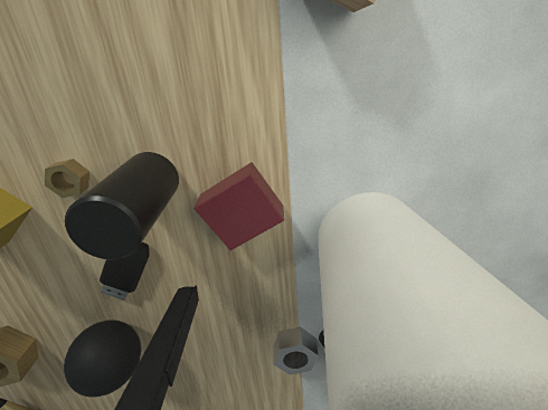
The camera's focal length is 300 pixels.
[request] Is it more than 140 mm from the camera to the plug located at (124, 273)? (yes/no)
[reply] yes
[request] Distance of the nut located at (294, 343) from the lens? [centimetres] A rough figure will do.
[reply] 20
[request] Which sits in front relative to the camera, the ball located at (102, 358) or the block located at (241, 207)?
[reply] block
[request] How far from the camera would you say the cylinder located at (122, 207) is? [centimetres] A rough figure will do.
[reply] 11
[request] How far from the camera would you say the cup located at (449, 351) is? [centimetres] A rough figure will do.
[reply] 7
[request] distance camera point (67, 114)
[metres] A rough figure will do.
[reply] 0.14
